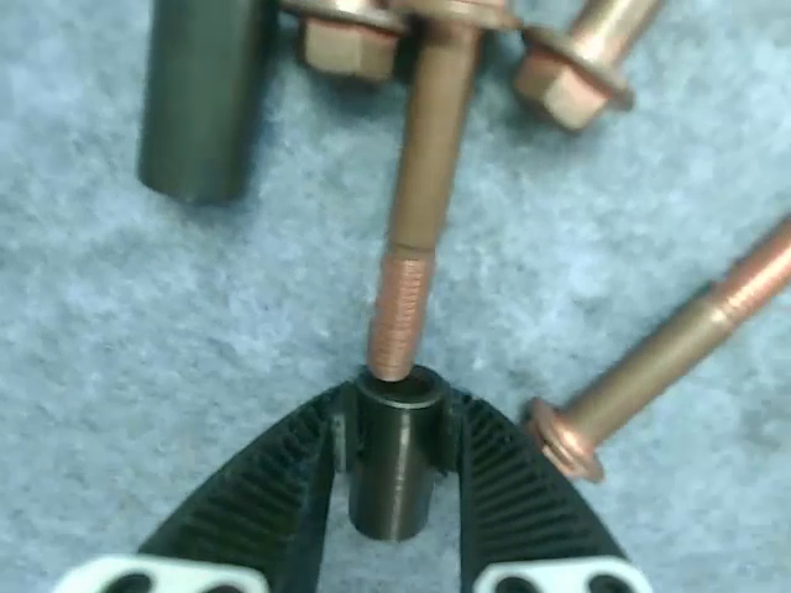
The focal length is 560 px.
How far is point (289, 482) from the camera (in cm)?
9.2
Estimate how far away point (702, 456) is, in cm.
12.3
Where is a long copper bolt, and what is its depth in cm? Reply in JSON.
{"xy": [449, 54], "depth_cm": 8.2}
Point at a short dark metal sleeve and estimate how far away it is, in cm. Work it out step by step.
Position in the image: (210, 43)
Endpoints: (146, 93), (258, 103)
Apparent span = sqrt((258 - 146)**2 + (103 - 93)**2) = 112 px
Actual span ~ 1.6 cm
Distance from the camera = focal length * actual span / apparent span = 560 * 1.6 / 112 = 8.0 cm
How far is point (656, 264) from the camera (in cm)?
10.5
